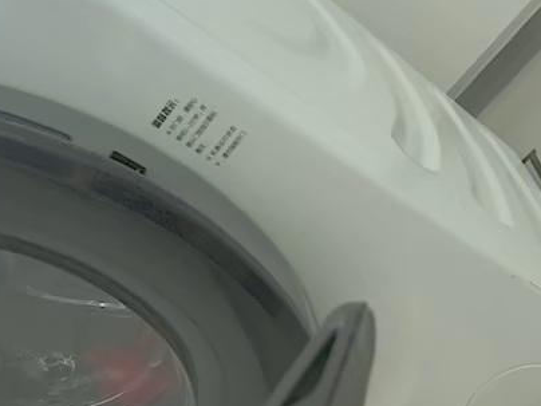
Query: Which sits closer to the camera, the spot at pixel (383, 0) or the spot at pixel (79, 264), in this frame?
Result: The spot at pixel (79, 264) is closest.
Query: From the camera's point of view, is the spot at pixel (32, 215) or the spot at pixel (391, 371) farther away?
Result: The farther one is the spot at pixel (391, 371).
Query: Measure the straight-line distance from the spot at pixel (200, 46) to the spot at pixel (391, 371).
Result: Just about 26.2 cm.
